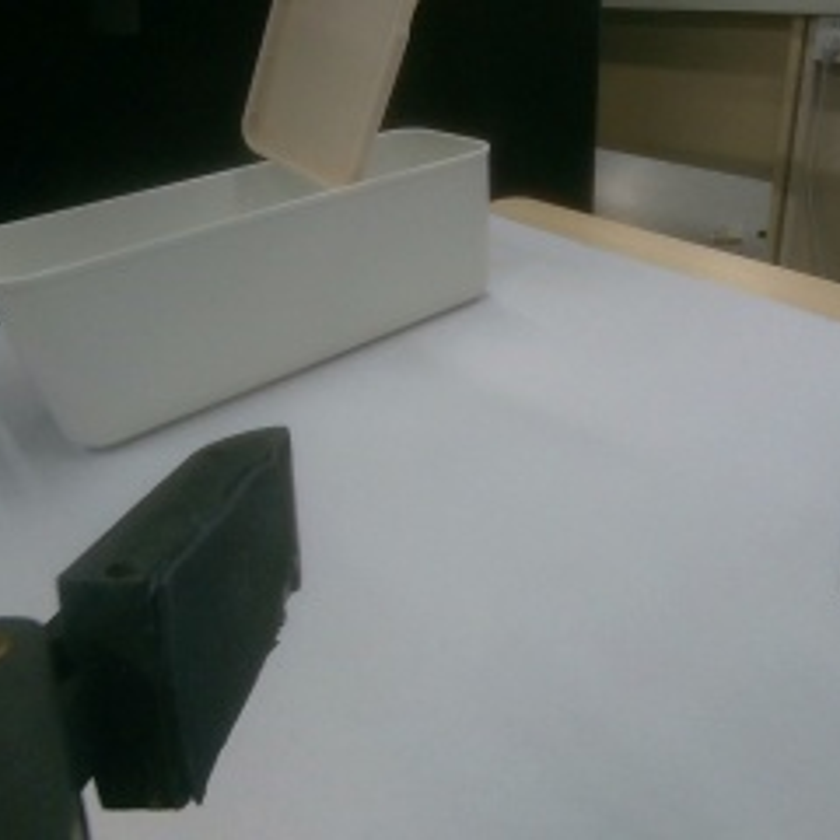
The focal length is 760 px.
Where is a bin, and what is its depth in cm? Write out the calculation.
Position in the image: (236, 278)
Endpoints: (12, 345), (488, 227)
Apparent size = sqrt((488 - 12)^2 + (345 - 227)^2) = 490 px
Physical size ≈ 25.9 cm
Depth = focal length * physical size / apparent size = 760 * 25.9 / 490 = 40.2 cm
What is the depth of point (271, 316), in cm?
39.9
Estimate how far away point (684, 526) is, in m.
0.302
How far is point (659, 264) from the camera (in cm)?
55.9
